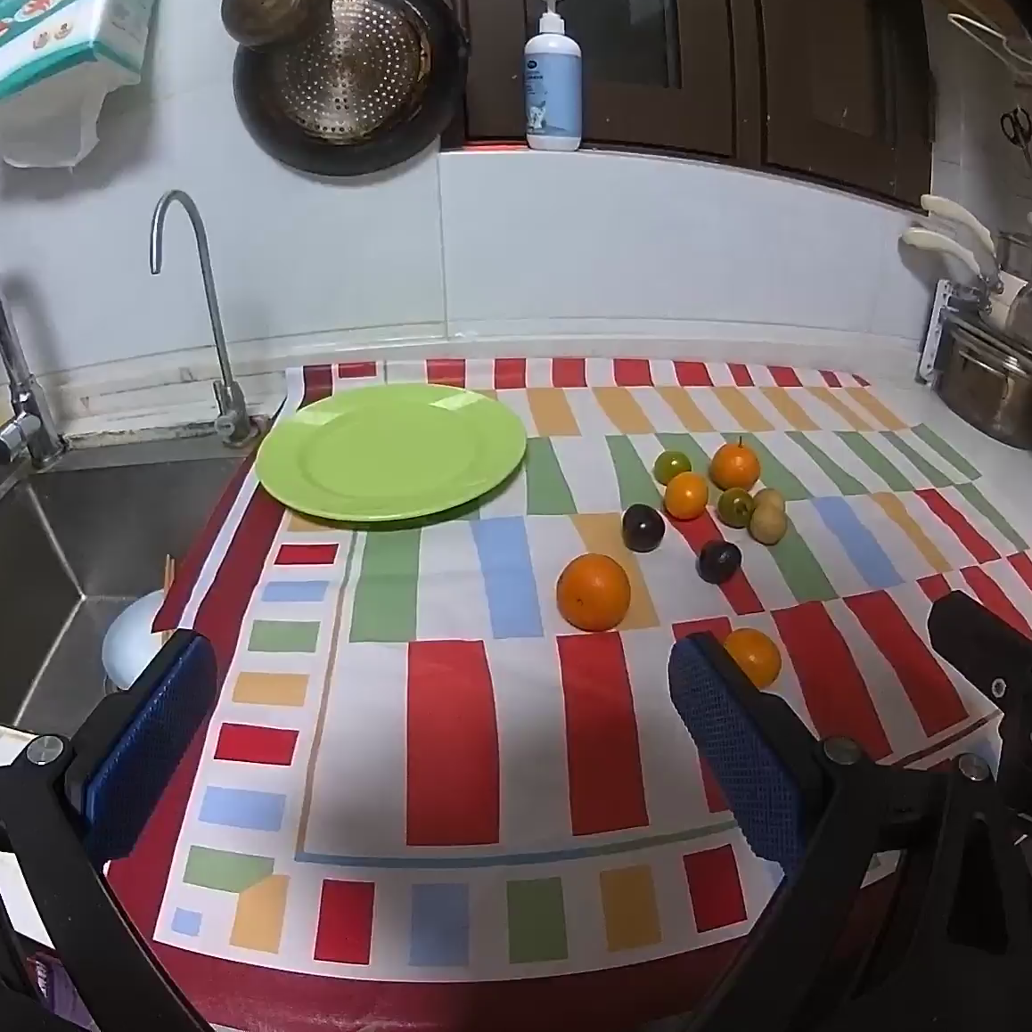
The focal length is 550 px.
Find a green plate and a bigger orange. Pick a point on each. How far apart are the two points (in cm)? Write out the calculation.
Green plate: at (382, 450), depth: about 46.5 cm
Bigger orange: at (594, 591), depth: about 27.5 cm
Difference in the image plane: about 15.5 cm
Depth difference = 46.5 - 27.5 = 19.0 cm
Straight-line distance = sqrt(difference in the image plane^2 + depth difference^2) = sqrt(15.5^2 + 19.0^2) = 24.5 cm
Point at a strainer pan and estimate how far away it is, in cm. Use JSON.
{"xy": [357, 96], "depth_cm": 41.4}
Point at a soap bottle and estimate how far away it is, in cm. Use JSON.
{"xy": [550, 56], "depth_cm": 42.9}
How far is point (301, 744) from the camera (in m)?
0.24
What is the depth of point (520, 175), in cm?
49.8
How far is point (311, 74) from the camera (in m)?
0.40
